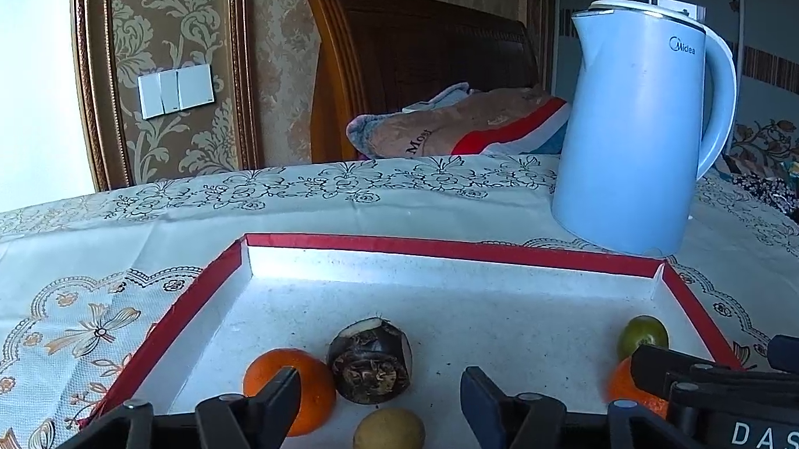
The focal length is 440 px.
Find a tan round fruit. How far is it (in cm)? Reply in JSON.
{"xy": [390, 434], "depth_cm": 17.1}
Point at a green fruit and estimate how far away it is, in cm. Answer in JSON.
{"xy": [642, 329], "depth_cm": 21.3}
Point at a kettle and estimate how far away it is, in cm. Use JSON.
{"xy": [636, 153], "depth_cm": 33.0}
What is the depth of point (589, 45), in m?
0.322
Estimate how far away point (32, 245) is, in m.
0.376
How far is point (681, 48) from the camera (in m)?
0.272
